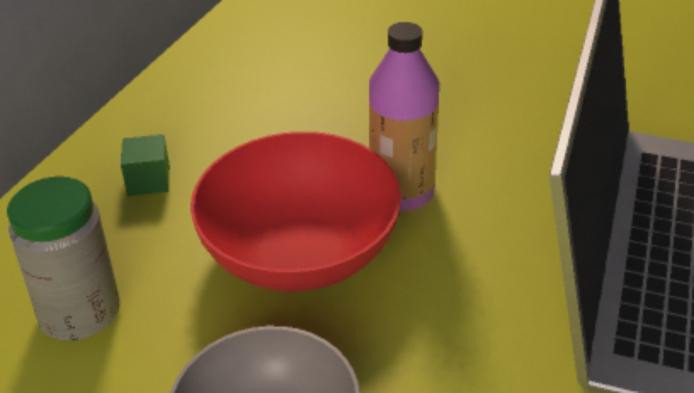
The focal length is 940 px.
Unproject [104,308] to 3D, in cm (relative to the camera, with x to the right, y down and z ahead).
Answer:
(-19.5, 8.9, 78.3)

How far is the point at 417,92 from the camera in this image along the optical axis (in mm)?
814

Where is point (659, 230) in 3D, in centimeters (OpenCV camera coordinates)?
(28.3, 3.1, 85.0)

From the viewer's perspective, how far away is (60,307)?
2.487 feet

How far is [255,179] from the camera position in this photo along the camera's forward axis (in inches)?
35.09

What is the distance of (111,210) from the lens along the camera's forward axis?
2.981 ft

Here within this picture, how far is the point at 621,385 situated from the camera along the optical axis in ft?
2.389

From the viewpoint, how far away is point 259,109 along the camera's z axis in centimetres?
102.3

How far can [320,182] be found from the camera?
0.899 meters

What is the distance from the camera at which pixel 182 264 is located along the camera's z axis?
853mm

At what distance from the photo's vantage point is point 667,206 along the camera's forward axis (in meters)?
0.875
